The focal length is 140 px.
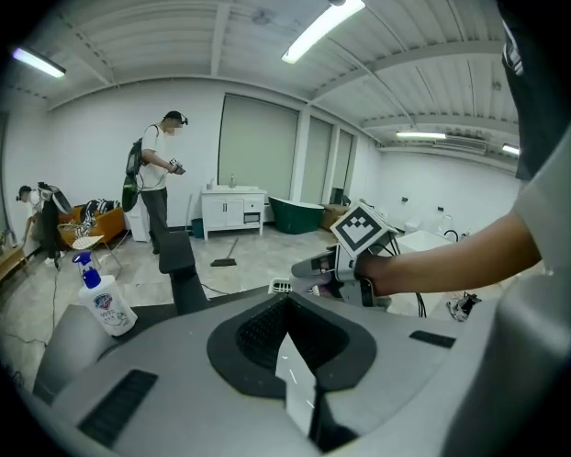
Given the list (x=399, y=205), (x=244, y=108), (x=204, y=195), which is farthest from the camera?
(x=399, y=205)

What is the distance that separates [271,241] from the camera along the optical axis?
2286mm

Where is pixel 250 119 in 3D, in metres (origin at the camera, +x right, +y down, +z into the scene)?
(-0.674, -2.062, 2.184)

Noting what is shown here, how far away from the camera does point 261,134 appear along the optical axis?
237.7cm

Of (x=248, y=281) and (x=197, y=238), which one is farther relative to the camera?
(x=197, y=238)

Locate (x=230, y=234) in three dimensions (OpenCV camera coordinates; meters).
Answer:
(-0.964, 0.099, 2.349)

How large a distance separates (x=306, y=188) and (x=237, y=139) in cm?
185.8

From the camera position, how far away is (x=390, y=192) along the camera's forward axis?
3.805 meters

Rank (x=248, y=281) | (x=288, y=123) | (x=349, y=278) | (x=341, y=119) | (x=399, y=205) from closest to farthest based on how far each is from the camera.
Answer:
(x=349, y=278) → (x=248, y=281) → (x=288, y=123) → (x=341, y=119) → (x=399, y=205)

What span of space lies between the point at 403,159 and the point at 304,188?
342.5 cm

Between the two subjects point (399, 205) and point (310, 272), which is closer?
point (310, 272)

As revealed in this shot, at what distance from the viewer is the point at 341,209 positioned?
9.395ft

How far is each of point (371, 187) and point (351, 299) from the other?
16.438ft

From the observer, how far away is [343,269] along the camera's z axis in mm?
191

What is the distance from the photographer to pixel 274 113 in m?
2.317

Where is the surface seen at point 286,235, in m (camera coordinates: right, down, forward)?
(0.025, 0.137, 2.571)

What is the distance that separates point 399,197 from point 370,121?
7.963 ft

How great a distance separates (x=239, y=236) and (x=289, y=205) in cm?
102.0

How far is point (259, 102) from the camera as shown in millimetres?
2106

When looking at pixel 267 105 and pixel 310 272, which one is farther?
pixel 267 105

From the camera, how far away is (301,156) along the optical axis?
9.143 ft

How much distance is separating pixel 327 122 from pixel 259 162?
2036 mm

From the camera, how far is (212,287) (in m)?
1.214
